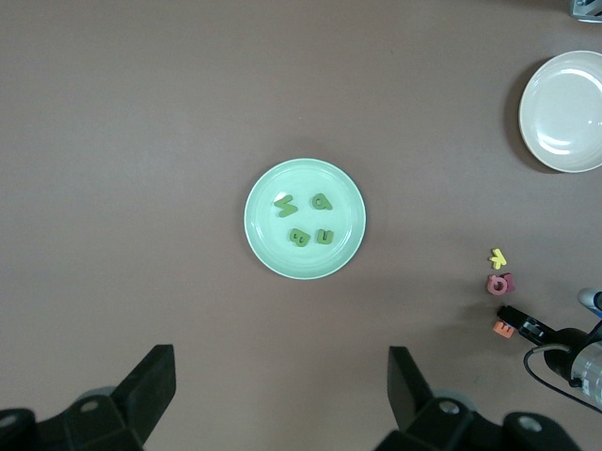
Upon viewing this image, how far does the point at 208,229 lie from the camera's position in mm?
620

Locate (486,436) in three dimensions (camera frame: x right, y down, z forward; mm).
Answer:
(50, 57, 99)

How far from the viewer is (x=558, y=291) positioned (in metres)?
0.661

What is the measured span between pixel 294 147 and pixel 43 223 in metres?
0.439

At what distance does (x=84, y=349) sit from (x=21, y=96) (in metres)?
0.433

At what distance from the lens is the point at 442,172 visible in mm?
628

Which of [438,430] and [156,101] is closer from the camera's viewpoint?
[438,430]

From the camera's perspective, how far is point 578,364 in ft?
1.526

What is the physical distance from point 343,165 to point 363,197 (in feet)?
0.211

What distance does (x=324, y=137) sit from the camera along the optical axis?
2.011 ft

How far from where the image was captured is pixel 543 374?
0.675 m

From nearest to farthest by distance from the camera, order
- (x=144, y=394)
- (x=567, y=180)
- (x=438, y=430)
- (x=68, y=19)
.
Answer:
(x=438, y=430)
(x=144, y=394)
(x=68, y=19)
(x=567, y=180)

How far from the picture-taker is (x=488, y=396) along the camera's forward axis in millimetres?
675

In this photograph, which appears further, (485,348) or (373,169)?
(485,348)

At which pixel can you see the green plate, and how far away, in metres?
[259,235], 0.613 metres

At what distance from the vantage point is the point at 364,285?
642 millimetres

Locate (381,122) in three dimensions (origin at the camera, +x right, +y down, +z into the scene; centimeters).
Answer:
(13.1, -18.1, 61.5)

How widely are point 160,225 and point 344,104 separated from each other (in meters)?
0.371
